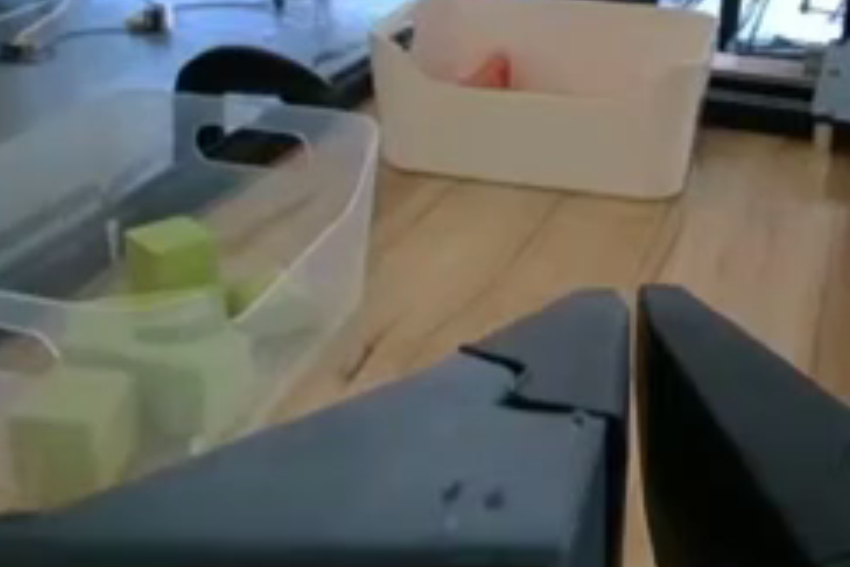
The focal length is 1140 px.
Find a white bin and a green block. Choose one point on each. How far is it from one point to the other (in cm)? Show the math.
White bin: at (596, 117), depth: about 62.3 cm
Green block: at (75, 425), depth: about 35.7 cm
Offset across the image: about 20.8 cm
Depth offset = 62.3 - 35.7 = 26.6 cm
Straight-line distance = sqrt(offset across the image^2 + depth offset^2) = sqrt(20.8^2 + 26.6^2) = 33.8 cm
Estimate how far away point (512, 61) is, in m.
0.756
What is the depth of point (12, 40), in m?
3.803
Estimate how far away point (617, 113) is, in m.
0.621
